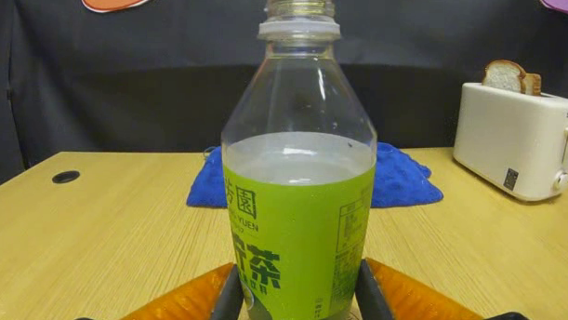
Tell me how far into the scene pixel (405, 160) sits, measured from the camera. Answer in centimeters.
The distance between the lens and pixel (405, 160) is 42.0 centimeters.
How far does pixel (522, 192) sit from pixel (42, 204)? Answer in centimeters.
The straight-line distance between pixel (42, 204) and pixel (522, 192) is 65.7 centimeters.
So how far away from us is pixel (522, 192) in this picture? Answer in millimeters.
In this image, the depth of pixel (522, 192) is roughly 295 millimeters.
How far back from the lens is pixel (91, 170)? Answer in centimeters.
The distance between the lens and pixel (91, 170) is 44.4 centimeters.
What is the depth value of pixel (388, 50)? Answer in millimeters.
In this image, the depth of pixel (388, 50) is roughly 431 millimeters.
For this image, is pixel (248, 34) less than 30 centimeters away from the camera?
Nope
